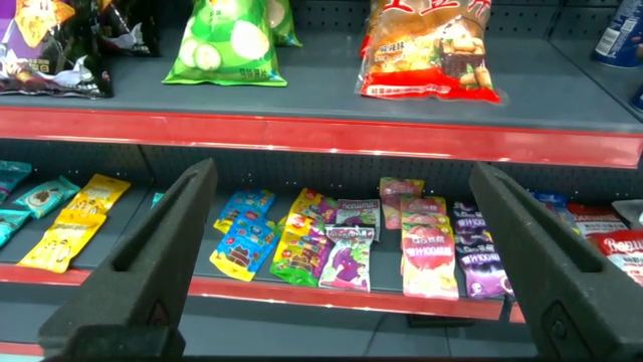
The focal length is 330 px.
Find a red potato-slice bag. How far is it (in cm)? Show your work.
Location: (425, 58)
Edges: (366, 51), (485, 51)
Apparent size = 485 − 366 = 119 px
Physical size ≈ 14.8 cm
Distance = focal length × physical size ÷ apparent size = 330 × 14.8 ÷ 119 = 41.0 cm
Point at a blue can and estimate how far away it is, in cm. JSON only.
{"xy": [617, 51], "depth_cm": 49.2}
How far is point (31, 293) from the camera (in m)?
1.149
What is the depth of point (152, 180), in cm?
88.8
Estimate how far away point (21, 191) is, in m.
0.884
